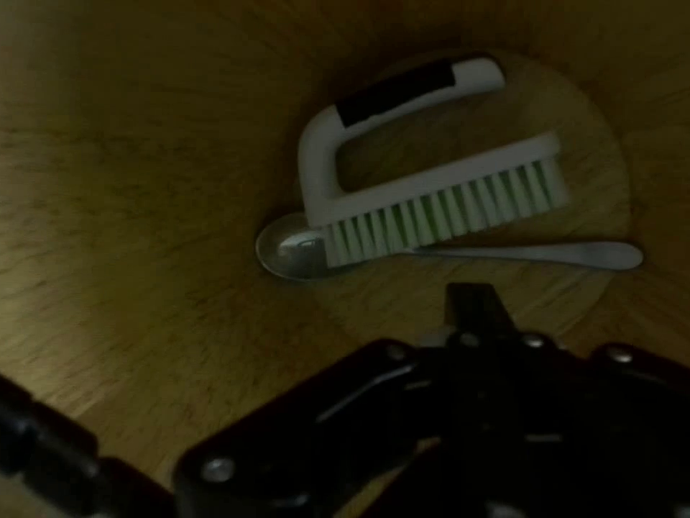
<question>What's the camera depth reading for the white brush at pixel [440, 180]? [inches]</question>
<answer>Around 7.8 in.</answer>
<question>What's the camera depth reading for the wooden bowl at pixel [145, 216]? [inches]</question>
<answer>Around 7.0 in.</answer>
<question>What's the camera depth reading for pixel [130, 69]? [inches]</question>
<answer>Around 5.5 in.</answer>
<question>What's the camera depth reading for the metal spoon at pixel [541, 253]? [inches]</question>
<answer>Around 9.4 in.</answer>
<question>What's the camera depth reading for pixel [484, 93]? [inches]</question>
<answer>Around 8.6 in.</answer>
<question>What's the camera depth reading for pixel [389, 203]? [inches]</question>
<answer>Around 8.0 in.</answer>
